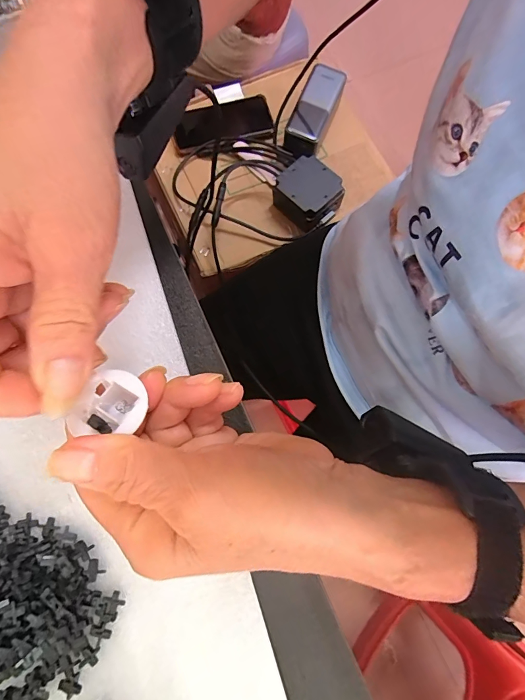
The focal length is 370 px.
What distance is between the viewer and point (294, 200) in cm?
52.0

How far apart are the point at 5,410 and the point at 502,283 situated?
0.244m

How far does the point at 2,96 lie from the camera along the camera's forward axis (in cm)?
12.3

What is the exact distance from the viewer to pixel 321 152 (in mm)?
601

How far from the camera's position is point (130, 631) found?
18.8 centimetres

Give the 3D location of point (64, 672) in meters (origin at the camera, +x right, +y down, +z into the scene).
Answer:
(-0.096, 0.156, 0.181)

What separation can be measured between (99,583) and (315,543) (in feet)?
0.420

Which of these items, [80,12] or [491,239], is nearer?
[80,12]

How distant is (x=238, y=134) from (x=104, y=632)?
0.632m

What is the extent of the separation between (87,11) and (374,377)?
29.8cm

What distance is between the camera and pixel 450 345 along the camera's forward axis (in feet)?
0.908

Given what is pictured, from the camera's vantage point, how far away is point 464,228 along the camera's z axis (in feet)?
0.705

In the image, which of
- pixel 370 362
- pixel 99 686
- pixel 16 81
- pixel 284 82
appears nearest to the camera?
pixel 16 81

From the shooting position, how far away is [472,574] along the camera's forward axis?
151 mm

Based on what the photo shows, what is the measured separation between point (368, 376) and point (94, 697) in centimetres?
28.1

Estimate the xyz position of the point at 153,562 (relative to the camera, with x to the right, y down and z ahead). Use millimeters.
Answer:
(-39, 76, 134)

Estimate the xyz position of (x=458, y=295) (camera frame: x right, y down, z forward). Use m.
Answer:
(0.120, -0.034, 0.228)

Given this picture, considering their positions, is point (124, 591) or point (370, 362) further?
point (370, 362)

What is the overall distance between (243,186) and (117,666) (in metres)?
0.575

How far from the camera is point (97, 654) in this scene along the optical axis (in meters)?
0.184

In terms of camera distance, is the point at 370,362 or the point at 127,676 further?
the point at 370,362

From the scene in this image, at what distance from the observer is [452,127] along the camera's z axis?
0.203 meters

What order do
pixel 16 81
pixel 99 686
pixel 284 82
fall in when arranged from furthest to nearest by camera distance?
pixel 284 82 > pixel 99 686 > pixel 16 81
